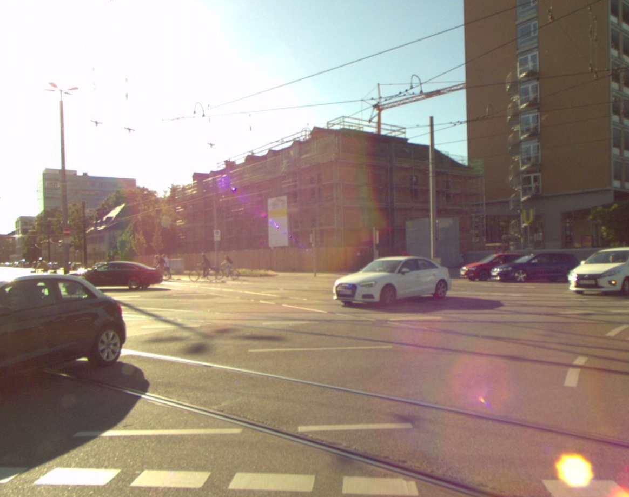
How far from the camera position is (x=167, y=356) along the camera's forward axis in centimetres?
835

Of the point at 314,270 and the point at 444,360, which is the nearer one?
the point at 444,360

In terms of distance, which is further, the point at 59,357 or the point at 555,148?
the point at 555,148

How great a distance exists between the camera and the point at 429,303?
1559cm

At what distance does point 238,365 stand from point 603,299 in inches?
502

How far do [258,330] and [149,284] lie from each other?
15286 millimetres

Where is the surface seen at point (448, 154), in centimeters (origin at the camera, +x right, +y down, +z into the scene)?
(1431, -986, 5224)

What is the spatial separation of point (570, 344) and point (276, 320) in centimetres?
672

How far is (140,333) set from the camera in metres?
10.9

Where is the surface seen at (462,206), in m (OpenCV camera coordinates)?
(17.04, -4.73, 56.23)

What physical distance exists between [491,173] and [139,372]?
63043 mm

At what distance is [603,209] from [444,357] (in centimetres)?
5132

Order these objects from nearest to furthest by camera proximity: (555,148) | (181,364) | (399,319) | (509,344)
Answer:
(181,364) < (509,344) < (399,319) < (555,148)

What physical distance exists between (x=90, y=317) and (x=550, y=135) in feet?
199

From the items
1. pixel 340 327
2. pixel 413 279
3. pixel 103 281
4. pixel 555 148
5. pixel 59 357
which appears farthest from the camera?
pixel 555 148

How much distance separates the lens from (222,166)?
244 feet

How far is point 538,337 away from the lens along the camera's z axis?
9.38m

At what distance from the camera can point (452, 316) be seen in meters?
12.4

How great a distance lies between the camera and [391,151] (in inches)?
1874

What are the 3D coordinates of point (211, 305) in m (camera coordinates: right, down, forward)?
(-3.48, 1.94, 16.65)

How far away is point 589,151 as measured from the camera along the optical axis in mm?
53867

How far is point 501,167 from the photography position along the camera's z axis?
62444 millimetres

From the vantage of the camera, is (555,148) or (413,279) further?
(555,148)
